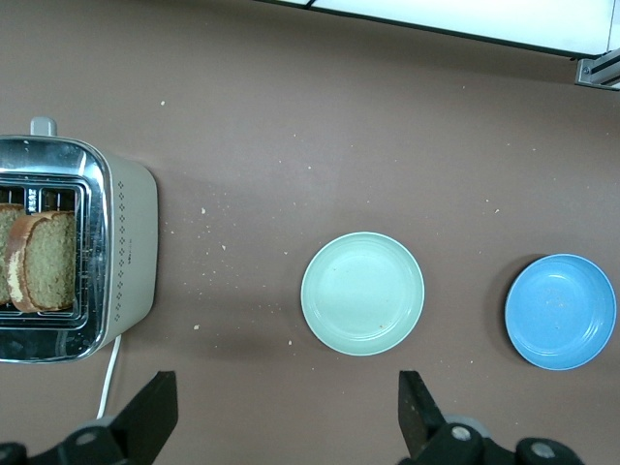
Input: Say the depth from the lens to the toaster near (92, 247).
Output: 40.4 cm
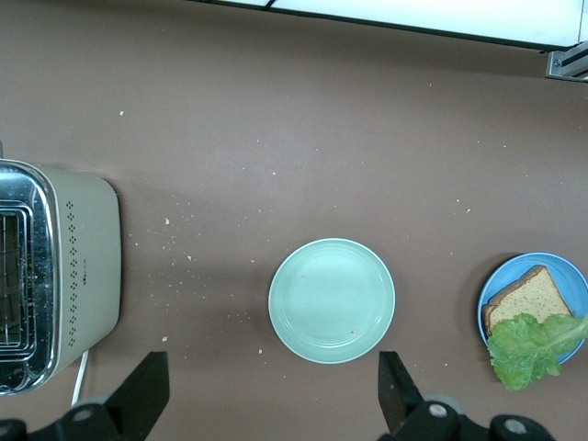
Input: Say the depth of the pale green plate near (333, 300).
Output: 56.9 cm
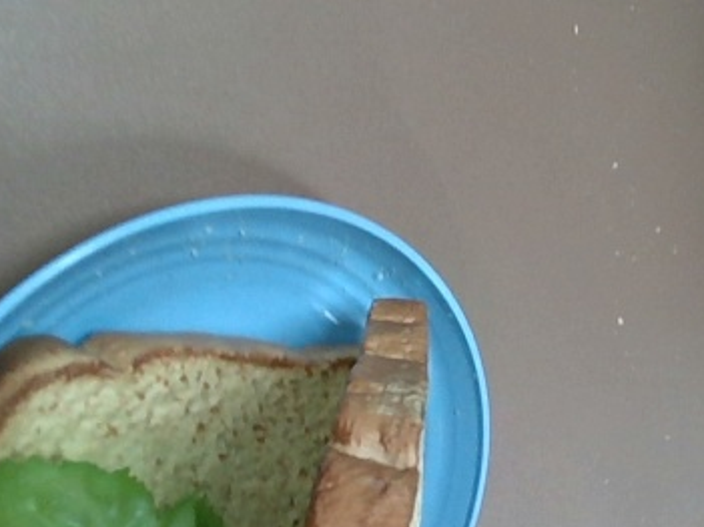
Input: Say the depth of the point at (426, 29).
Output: 26.6 cm
